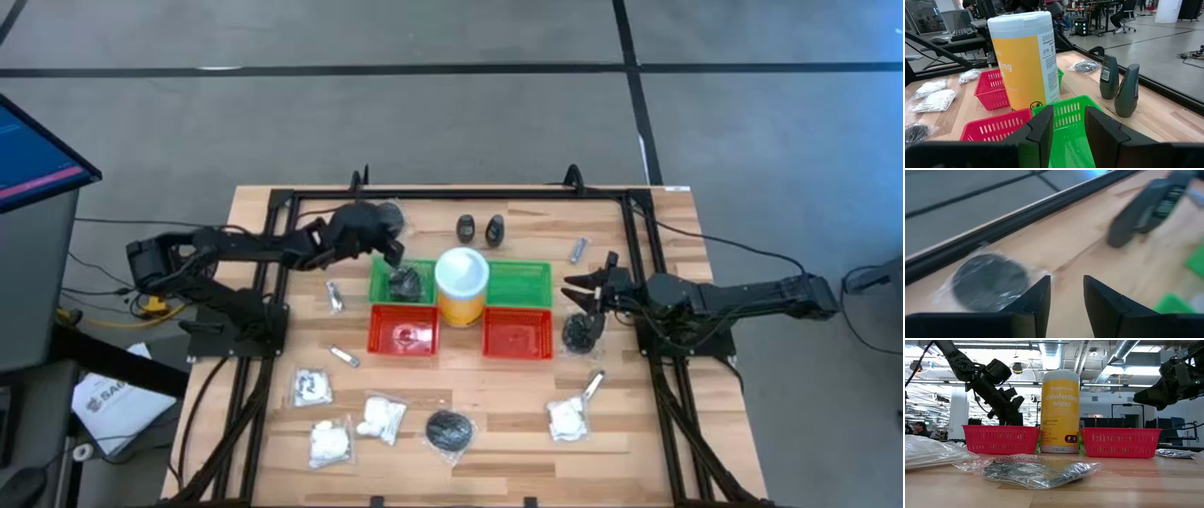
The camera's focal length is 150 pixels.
If the hand keeps moving straight where it points, how far until the fingertips are level with the green tray at (1073, 114)?
167 millimeters.

Horizontal alignment with the green tray at (1073, 114) requires moving which way, left or right?
Right.

How much higher or lower than the tool line is the green tray at (1073, 114), as seen by the wrist camera?
107 millimeters down.

